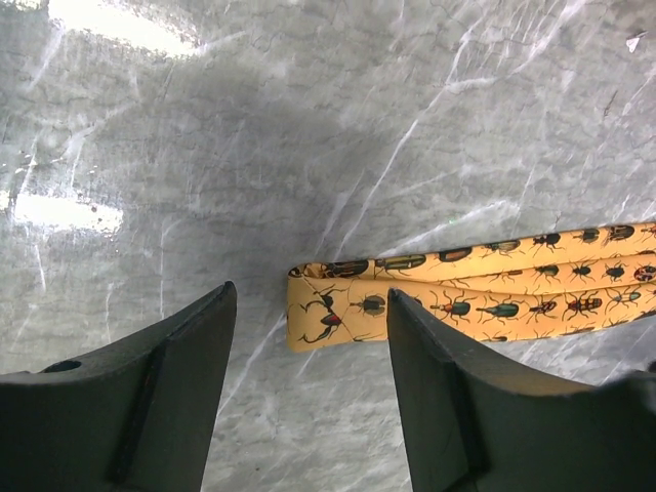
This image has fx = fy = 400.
tool tip to the long mustard-gold fabric necktie at <555, 284>, distance please
Answer in m.
=> 0.190 m
How far is the marble at <195, 144> from the end effector fingertips? Answer in m.
=> 0.081 m
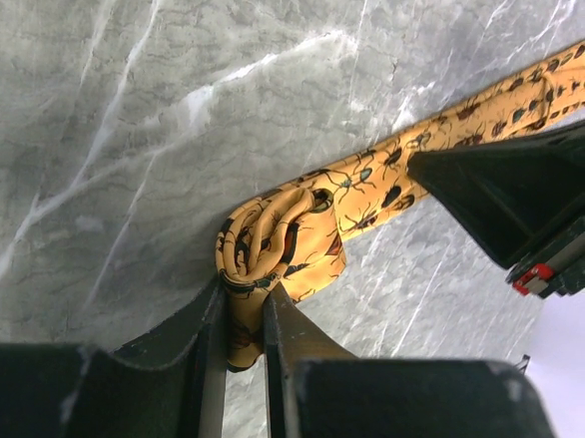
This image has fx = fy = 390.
tool tip to the long mustard-gold fabric necktie at <284, 236>, distance please
Answer in m.
=> 0.023 m
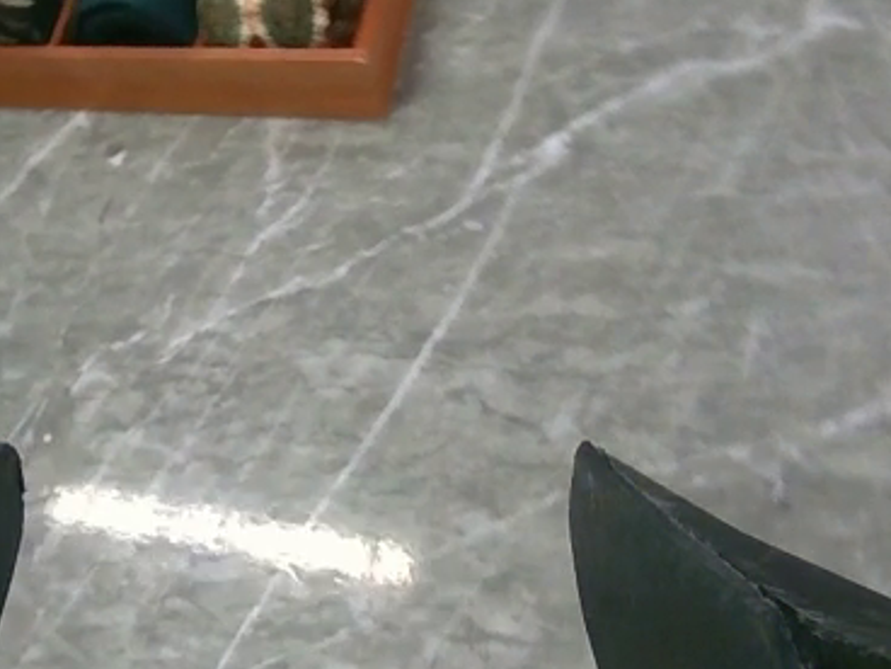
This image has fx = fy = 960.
tool tip to the marble at <717, 190>, distance please
Answer in m.
=> 0.346 m
